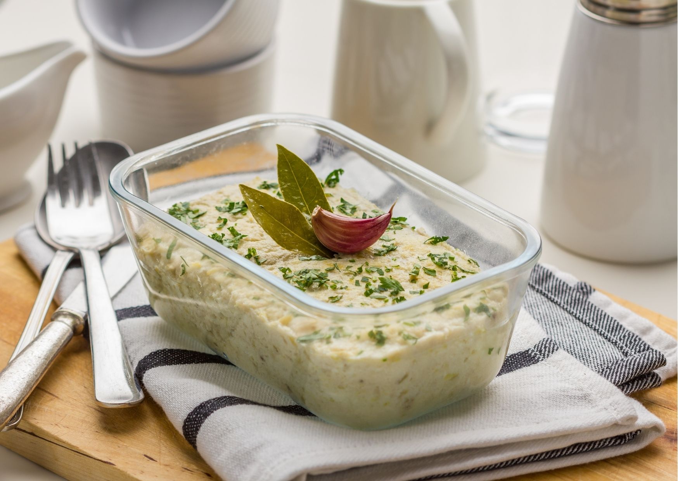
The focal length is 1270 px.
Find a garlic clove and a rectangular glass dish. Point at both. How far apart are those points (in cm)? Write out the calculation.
Garlic clove: at (348, 230), depth ~ 49.7 cm
Rectangular glass dish: at (287, 314), depth ~ 46.1 cm
Offset in the image plane ~ 3.8 cm
Depth offset = 49.7 - 46.1 = 3.6 cm
Total distance = sqrt(offset in the image plane**2 + depth offset**2) = sqrt(3.8**2 + 3.6**2) = 5.2 cm
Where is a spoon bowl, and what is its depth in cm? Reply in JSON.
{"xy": [106, 165], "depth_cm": 63.4}
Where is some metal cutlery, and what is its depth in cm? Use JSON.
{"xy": [88, 239], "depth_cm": 59.2}
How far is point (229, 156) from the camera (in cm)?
57.5
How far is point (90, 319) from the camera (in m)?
0.526
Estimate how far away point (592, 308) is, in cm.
54.3
